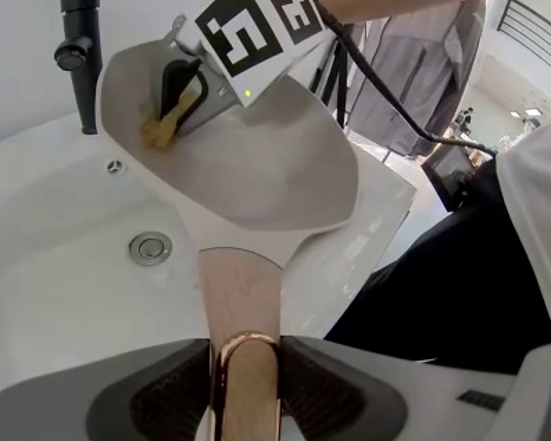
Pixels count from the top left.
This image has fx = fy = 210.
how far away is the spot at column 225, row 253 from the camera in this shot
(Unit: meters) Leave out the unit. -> 0.11
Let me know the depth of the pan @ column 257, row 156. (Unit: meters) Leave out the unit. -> 0.31
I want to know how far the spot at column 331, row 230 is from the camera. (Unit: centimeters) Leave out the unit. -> 20
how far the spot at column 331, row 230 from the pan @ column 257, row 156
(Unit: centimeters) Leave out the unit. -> 17
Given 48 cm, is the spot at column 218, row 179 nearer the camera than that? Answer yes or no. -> yes
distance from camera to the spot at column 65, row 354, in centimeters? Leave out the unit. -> 14
